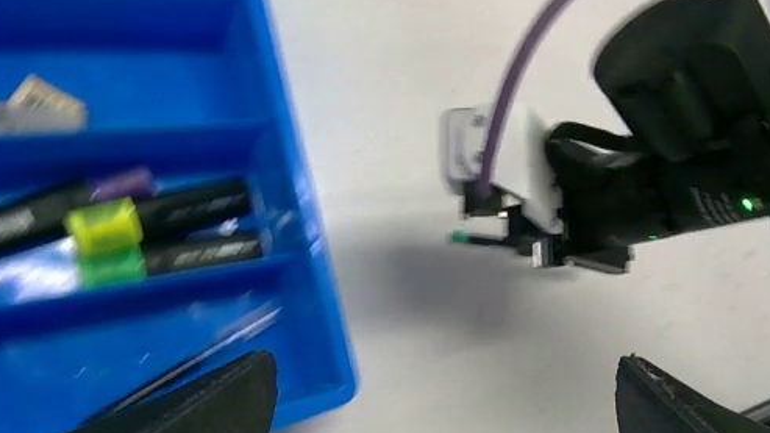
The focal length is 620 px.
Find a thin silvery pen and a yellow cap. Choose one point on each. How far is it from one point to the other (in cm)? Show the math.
Thin silvery pen: pixel (211, 350), depth ≈ 38.7 cm
Yellow cap: pixel (111, 224), depth ≈ 34.8 cm
Gap in the image plane ≈ 8.6 cm
Depth gap = 38.7 - 34.8 = 3.9 cm
Straight-line distance = √(gap in the image plane² + depth gap²) = √(8.6² + 3.9²) = 9.4 cm
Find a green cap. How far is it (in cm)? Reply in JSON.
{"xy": [114, 264], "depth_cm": 35.4}
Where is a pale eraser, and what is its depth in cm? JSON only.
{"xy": [32, 102], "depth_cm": 34.4}
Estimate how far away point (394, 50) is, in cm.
49.0
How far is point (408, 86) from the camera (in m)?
0.492
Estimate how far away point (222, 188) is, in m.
0.389
